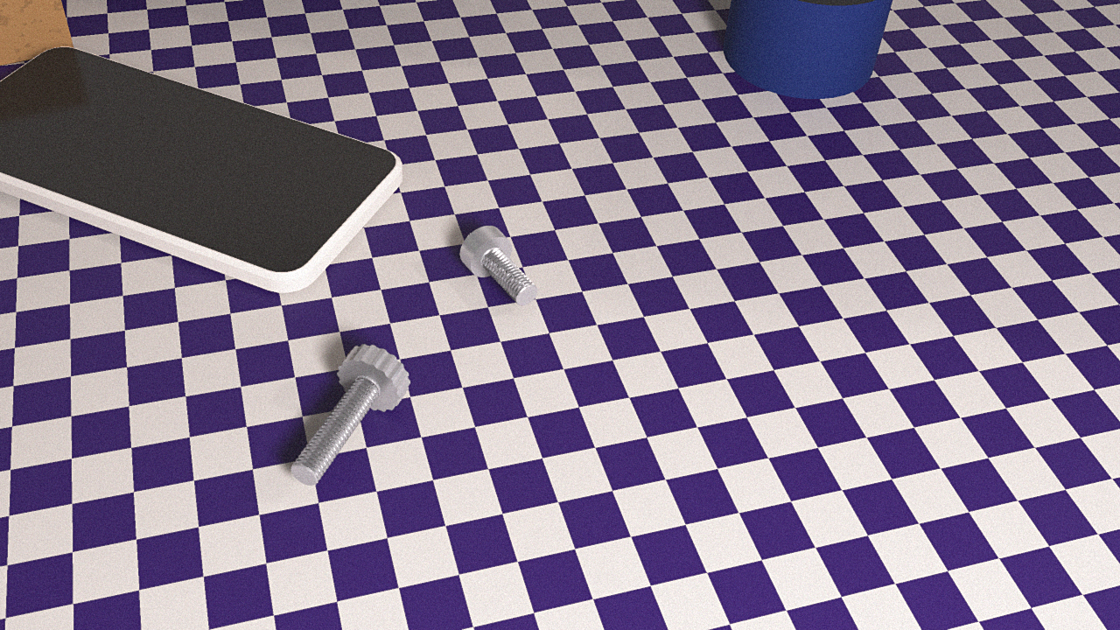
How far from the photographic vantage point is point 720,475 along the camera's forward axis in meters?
0.321

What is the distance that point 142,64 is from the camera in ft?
1.461

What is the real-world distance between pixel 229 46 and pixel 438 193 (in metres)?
0.121

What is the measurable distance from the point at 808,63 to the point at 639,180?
3.39 inches

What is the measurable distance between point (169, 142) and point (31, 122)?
49mm

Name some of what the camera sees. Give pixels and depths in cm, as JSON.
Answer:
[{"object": "bolt", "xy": [496, 262], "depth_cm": 36.1}]

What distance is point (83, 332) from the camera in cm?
34.6

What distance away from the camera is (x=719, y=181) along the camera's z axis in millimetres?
414

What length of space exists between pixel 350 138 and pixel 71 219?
9.4cm

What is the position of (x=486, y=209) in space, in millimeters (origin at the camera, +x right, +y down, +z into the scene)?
(-25, -35, 396)

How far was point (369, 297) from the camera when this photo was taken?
36.3 cm

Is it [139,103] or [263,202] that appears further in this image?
[139,103]

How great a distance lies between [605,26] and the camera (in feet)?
1.583

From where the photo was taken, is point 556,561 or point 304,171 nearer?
point 556,561

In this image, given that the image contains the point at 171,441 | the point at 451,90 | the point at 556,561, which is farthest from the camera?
the point at 451,90

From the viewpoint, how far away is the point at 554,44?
0.471m

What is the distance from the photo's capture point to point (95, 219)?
37.4cm

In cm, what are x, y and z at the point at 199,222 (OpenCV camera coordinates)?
(-11.3, -2.9, 37.1)
